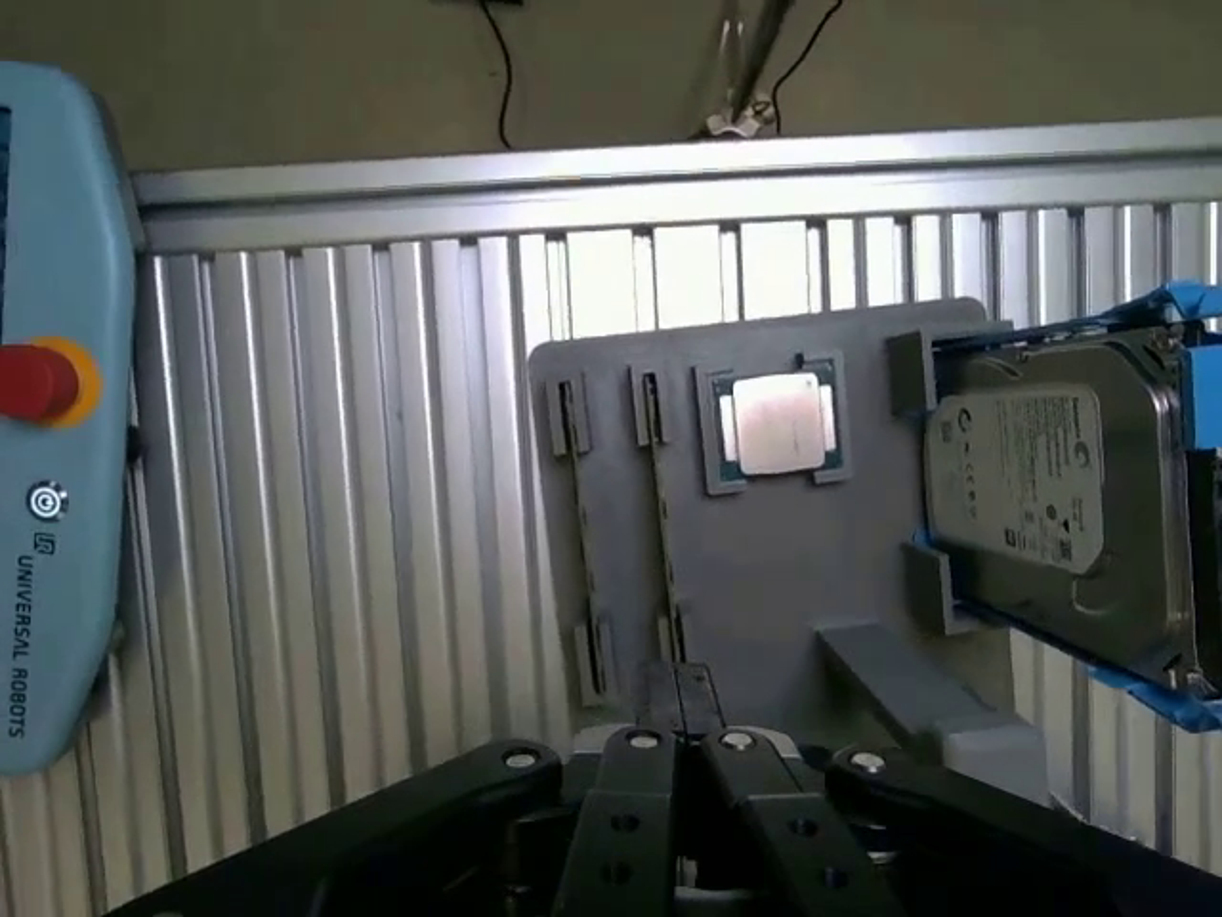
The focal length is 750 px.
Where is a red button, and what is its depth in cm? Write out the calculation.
Location: (41, 383)
Edges: (40, 346), (40, 421)
Span in the image = 421 - 346 = 75 px
True span ≈ 2.9 cm
Distance = focal length * true span / span in the image = 750 * 2.9 / 75 = 29.0 cm
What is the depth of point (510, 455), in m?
0.35
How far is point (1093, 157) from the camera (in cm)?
34.3
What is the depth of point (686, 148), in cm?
34.0
